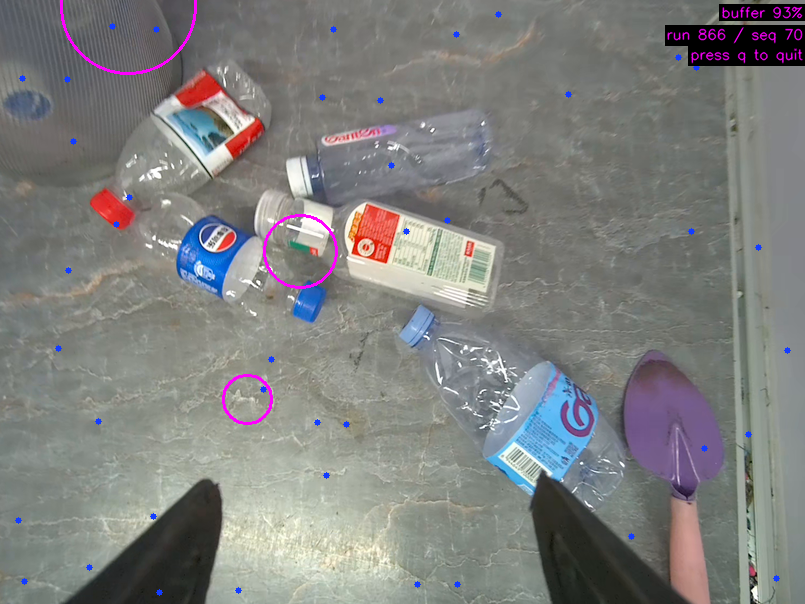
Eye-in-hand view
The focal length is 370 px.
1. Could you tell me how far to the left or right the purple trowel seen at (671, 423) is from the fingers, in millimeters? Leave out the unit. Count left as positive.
-251
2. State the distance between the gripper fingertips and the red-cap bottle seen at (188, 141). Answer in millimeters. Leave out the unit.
317
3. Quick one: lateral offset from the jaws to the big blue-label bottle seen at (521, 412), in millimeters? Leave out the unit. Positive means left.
-113
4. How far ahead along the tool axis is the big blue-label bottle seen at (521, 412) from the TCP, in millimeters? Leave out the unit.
147
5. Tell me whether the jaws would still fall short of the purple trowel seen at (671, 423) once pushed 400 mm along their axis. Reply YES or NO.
NO
